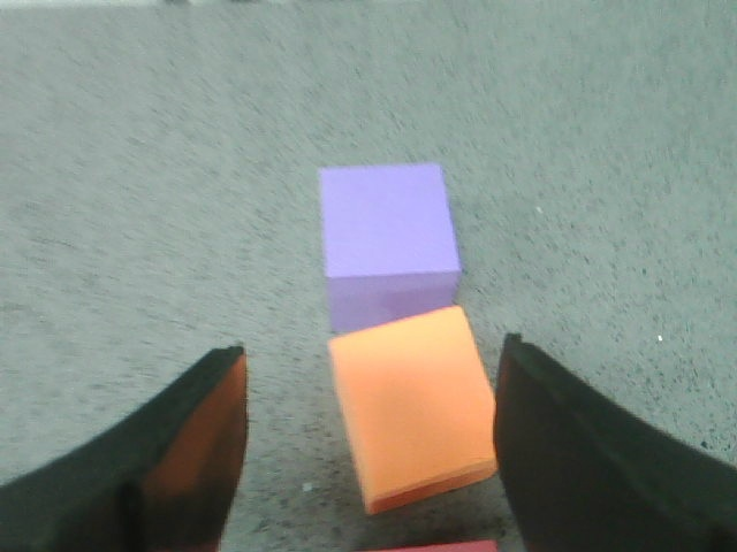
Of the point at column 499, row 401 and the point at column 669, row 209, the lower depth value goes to the point at column 499, row 401.
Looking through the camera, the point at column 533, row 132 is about 37.5 centimeters away.
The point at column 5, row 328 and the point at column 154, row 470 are 27.5 centimeters apart.
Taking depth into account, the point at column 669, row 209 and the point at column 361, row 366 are 23.0 centimeters apart.
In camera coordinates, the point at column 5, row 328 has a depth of 29.7 centimeters.
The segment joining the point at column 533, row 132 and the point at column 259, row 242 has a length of 19.3 centimeters.
